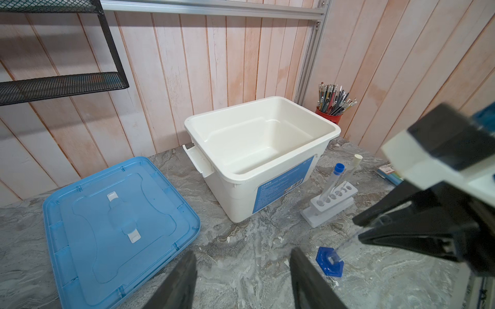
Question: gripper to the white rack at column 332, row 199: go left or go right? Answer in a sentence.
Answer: To center on the white rack at column 332, row 199, the arm must translate right.

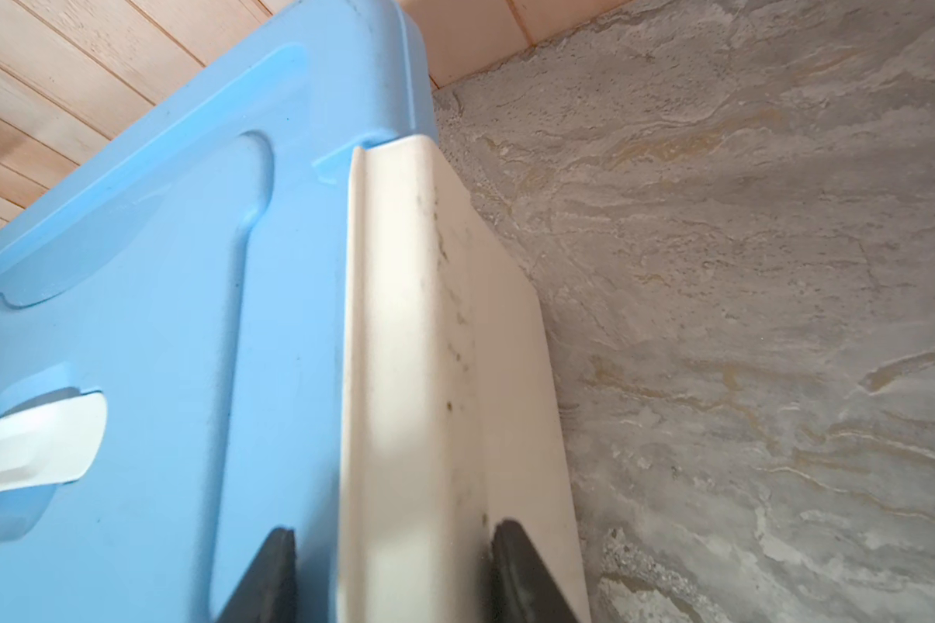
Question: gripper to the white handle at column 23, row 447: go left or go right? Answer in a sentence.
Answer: To center on the white handle at column 23, row 447, the arm must translate left.

